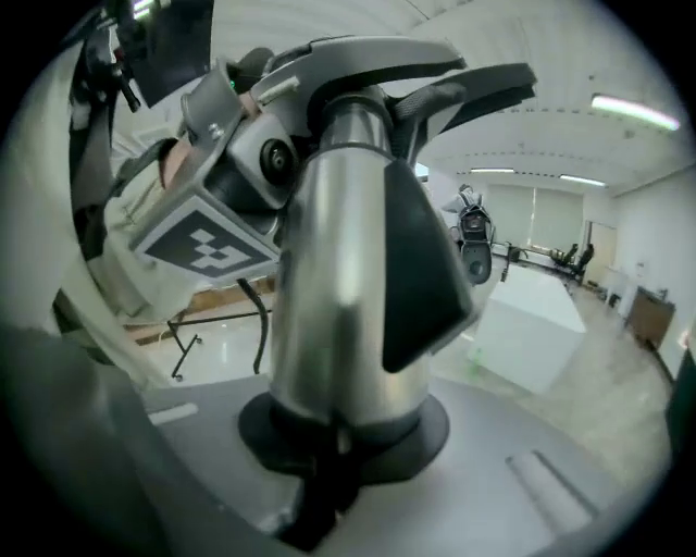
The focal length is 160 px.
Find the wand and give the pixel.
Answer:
(325, 251)

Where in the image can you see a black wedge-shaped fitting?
(419, 272)

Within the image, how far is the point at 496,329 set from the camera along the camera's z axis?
83.9cm
